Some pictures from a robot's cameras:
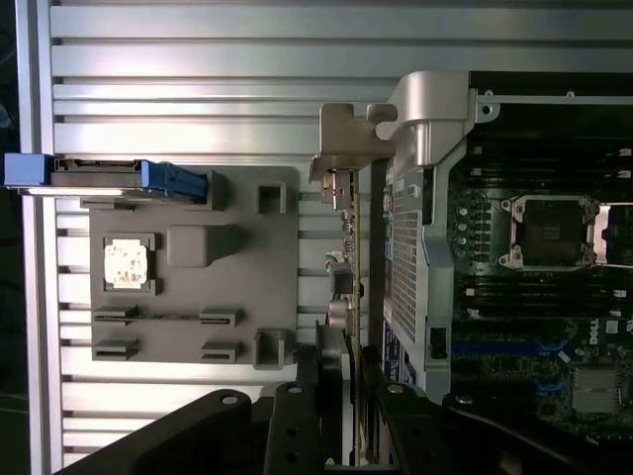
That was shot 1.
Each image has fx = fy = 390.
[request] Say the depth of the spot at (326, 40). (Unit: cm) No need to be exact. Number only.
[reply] 40
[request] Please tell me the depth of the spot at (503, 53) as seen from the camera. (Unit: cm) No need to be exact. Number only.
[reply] 40
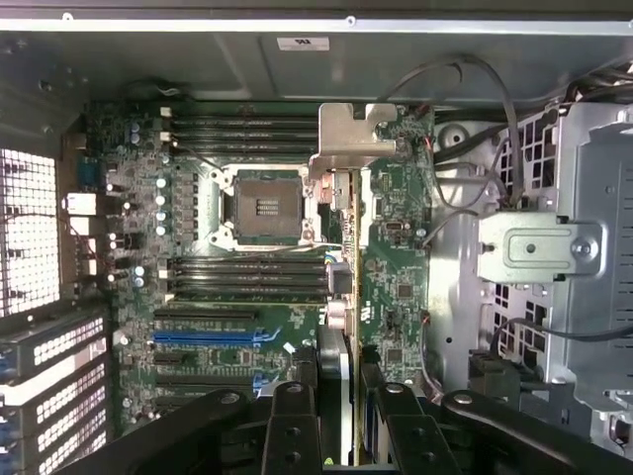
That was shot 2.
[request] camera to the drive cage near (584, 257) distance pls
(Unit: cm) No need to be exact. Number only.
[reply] 26
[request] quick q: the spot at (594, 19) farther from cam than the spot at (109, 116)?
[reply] no
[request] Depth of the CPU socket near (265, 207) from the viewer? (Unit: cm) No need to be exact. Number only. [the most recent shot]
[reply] 34
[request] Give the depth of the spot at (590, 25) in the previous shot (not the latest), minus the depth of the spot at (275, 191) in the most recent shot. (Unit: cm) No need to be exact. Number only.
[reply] 5
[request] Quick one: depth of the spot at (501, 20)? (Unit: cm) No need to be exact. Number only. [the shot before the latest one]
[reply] 39
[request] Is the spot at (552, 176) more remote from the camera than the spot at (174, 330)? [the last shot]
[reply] no
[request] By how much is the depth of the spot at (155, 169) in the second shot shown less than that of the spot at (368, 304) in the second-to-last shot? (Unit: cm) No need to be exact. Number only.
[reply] 6
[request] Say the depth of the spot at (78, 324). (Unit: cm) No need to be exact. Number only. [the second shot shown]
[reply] 30
